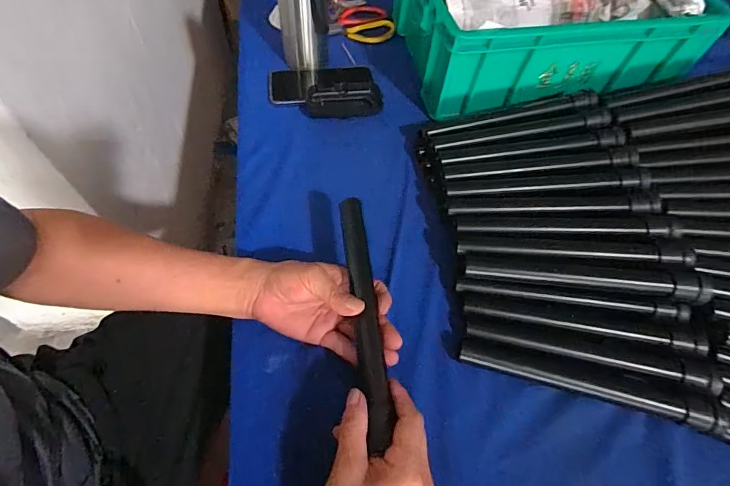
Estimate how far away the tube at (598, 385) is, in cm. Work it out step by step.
Edges: (465, 340), (728, 418)
Physical size ≈ 27.3 cm
Size in pixels = √((728 - 465)² + (418 - 340)²) = 274 px
Focal length ≈ 400 px
Depth = focal length · physical size / size in pixels = 400 · 27.3 / 274 = 39.9 cm
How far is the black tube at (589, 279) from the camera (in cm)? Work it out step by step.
Edges: (466, 261), (714, 289)
Physical size ≈ 26.9 cm
Size in pixels = √((714 - 466)² + (289 - 261)²) = 250 px
Depth = focal length · physical size / size in pixels = 400 · 26.9 / 250 = 43.0 cm
